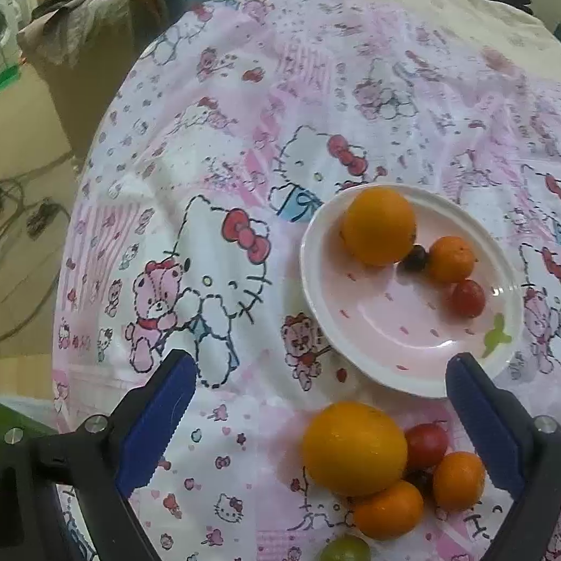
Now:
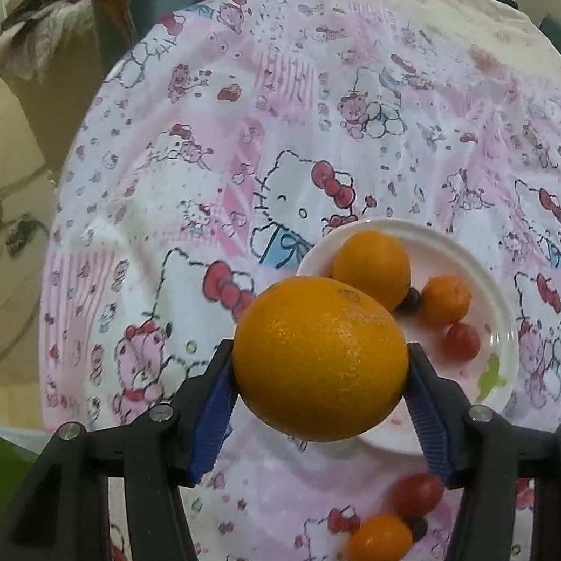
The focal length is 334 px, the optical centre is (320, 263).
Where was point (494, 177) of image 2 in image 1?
[502, 160]
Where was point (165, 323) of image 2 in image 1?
[184, 259]
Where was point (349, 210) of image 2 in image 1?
[361, 177]
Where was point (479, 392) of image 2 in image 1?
[485, 348]
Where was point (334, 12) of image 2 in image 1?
[352, 11]
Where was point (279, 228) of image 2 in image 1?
[295, 188]
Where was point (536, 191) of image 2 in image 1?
[543, 176]
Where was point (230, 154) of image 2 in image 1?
[253, 124]
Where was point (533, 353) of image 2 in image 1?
[539, 318]
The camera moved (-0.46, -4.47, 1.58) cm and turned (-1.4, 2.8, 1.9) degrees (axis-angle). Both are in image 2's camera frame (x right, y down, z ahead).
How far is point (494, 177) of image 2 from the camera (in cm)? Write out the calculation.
Same point in image 1: (502, 160)
Lens distortion: too large to triangulate
Depth: about 38.1 cm
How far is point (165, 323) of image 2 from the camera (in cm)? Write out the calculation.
Same point in image 1: (184, 259)
Lens distortion: too large to triangulate
Depth: about 20.0 cm
